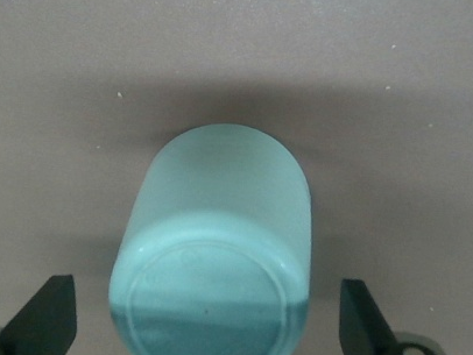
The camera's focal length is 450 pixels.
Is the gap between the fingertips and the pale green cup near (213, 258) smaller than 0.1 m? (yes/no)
Yes.
